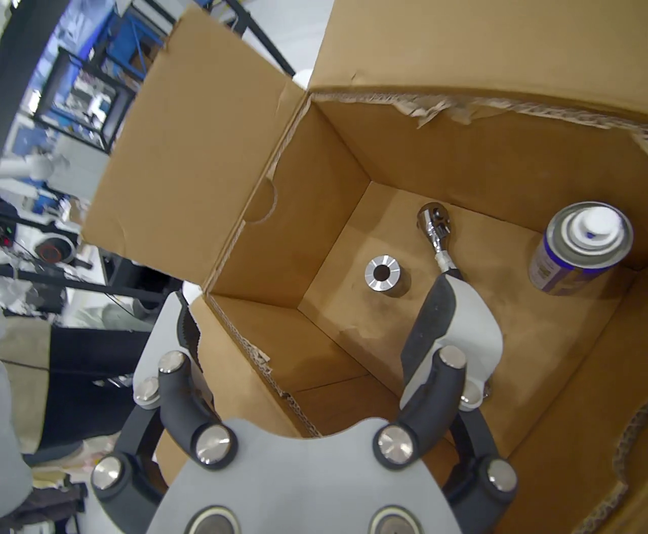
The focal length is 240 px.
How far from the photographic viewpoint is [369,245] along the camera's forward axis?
33.1 cm

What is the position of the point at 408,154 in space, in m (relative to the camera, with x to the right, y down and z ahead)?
(0.085, -0.105, 0.224)

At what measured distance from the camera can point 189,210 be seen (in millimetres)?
235

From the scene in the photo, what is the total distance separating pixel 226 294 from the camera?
0.929 feet

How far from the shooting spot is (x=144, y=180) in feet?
0.701

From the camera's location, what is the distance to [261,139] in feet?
0.765

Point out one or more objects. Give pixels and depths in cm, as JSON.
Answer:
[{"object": "open cardboard box", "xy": [445, 150], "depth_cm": 18.9}, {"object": "socket", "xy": [384, 273], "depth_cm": 26.8}, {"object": "ratchet wrench", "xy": [437, 236], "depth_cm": 26.2}, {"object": "spray can", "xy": [582, 247], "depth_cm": 13.6}]

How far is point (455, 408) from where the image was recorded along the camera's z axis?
66mm

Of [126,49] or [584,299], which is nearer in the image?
[584,299]

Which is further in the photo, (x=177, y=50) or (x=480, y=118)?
(x=177, y=50)

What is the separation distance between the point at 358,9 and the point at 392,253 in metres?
0.243

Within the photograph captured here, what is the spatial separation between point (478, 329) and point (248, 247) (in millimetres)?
236

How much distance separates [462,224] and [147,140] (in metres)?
0.322

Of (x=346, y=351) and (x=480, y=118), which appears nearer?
(x=480, y=118)

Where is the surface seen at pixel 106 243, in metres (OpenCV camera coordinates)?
(-0.201, -0.023, 0.224)

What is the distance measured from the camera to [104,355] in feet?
2.302

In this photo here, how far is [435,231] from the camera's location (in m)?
0.263

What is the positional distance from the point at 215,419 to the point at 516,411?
266mm
